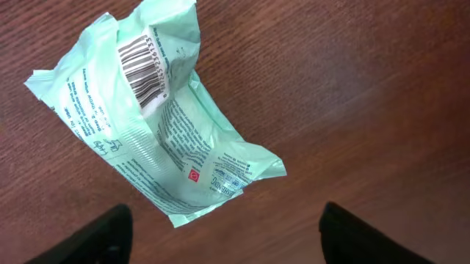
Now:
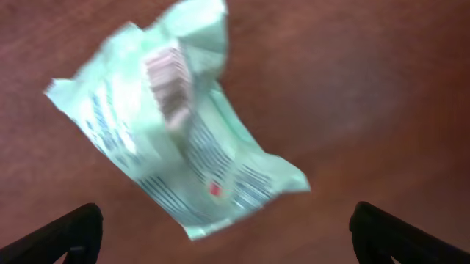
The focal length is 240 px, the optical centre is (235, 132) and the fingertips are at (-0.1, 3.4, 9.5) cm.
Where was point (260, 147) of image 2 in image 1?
[240, 137]
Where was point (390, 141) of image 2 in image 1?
[367, 131]
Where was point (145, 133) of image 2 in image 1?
[121, 118]
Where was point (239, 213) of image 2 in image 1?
[219, 199]
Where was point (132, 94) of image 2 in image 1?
[107, 80]
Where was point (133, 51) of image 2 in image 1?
[108, 40]
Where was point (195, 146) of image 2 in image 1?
[174, 134]
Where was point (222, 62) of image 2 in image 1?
[196, 51]
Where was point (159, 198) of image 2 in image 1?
[140, 184]
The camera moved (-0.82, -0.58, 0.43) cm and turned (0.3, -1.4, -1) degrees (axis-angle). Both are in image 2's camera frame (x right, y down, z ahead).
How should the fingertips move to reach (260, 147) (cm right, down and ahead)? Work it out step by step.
Match in image 1: (240, 137)
Lens distortion: small
Corrected for the turn = (240, 137) rotated by (-0.3, 1.4, 1) degrees = (246, 138)
Parallax in x = 246 - 260 = -14 px
Pixels from centre = 246 - 235 = 11 px
Depth = (focal length × move right - pixels from centre × move ahead) / parallax = (240 × (-0.82) - 11 × 0.43) / (-14) = (-196.8 - 4.73) / (-14) = -201.53 / (-14) = 14.4 cm
Right of the camera = (x - centre x) × depth / focal length = (260 - 235) × 14.4 / 240 = 1.5 cm
Down from the camera = (y - centre y) × depth / focal length = (147 - 132) × 14.4 / 240 = 0.9 cm
From the fingertips = (right, down, depth) - fingertips = (1.5, 0.9, 14.4) - (-0.1, 3.4, 9.5) = (1.6, -2.5, 4.9) cm
Between the fingers? no
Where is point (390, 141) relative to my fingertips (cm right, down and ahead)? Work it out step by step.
Match in image 1: (367, 131)
Lens distortion: small
Corrected for the turn = (367, 131) rotated by (-0.3, 1.4, 1) degrees = (375, 135)
Parallax in x = 375 - 390 = -15 px
Pixels from centre = 375 - 235 = 140 px
Depth = (focal length × move right - pixels from centre × move ahead) / parallax = (240 × (-0.82) - 140 × 0.43) / (-15) = (-196.8 - 60.2) / (-15) = -257 / (-15) = 17.1 cm
Right of the camera ≈ 11.2 cm
Down from the camera ≈ 0.7 cm
From the fingertips = (right, down, depth) - fingertips = (11.2, 0.7, 17.1) - (-0.1, 3.4, 9.5) = (11.3, -2.7, 7.6) cm
Between the fingers? no
